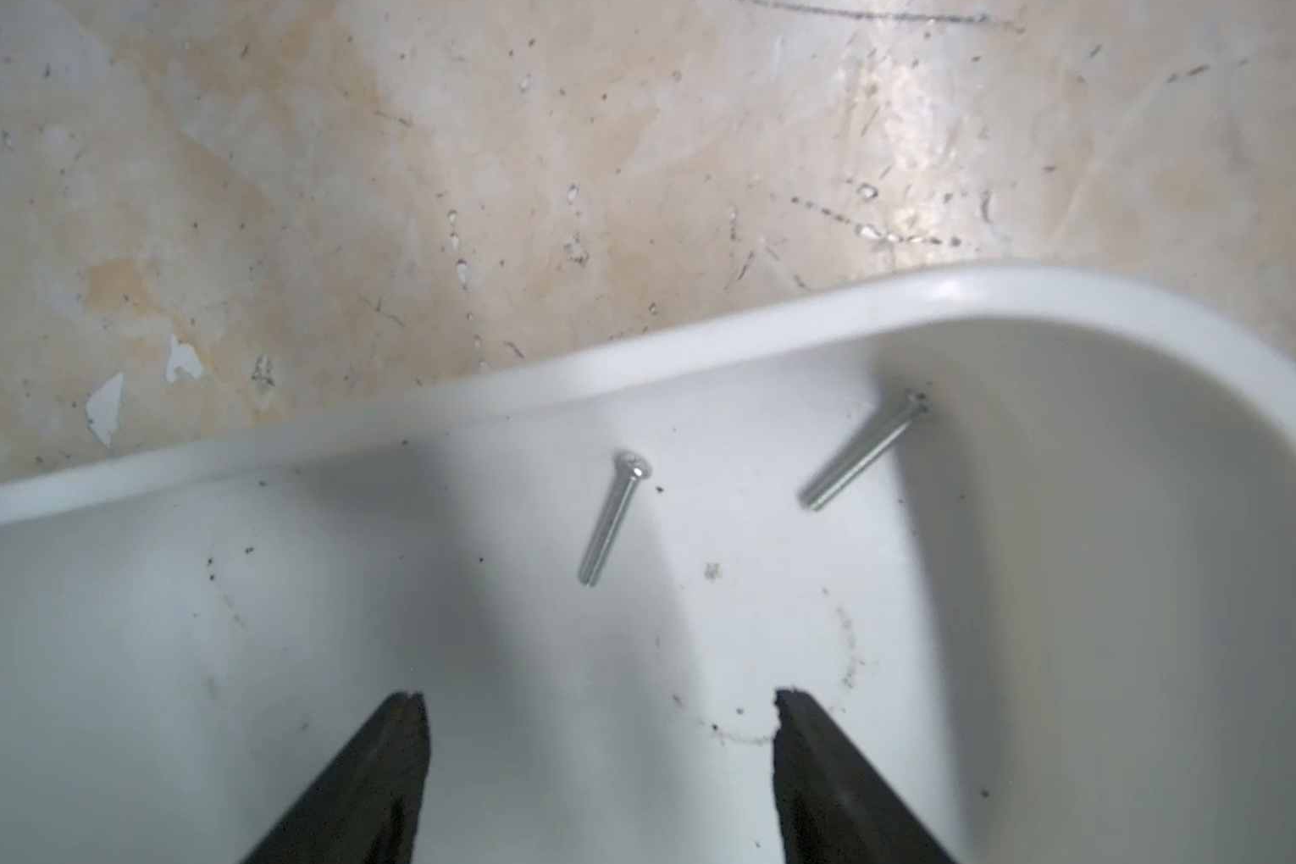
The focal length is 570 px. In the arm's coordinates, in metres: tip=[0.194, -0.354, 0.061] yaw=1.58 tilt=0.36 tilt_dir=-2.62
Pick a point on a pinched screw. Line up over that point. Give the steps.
Pinched screw: pixel (631, 467)
Where the gripper would land: (645, 581)
Offset right in the image ~ -0.003 m
Offset up in the image ~ 0.027 m
Image right, in the arm's axes = (cos(yaw), sin(yaw)) = (cos(1.58), sin(1.58)) = (-0.009, 1.000)
Image up, in the arm's axes = (-sin(yaw), cos(yaw)) = (-1.000, -0.009)
Move = offset right * image right + offset up * image up = -0.003 * (-0.009, 1.000) + 0.027 * (-1.000, -0.009) = (-0.027, -0.003) m
New position = tip + move = (0.194, -0.354) + (-0.027, -0.003) = (0.167, -0.357) m
Distance to move = sqrt((-0.027)**2 + (-0.003)**2) = 0.027 m
Lined up already (within 0.02 m)? 0.027 >= 0.02, so no
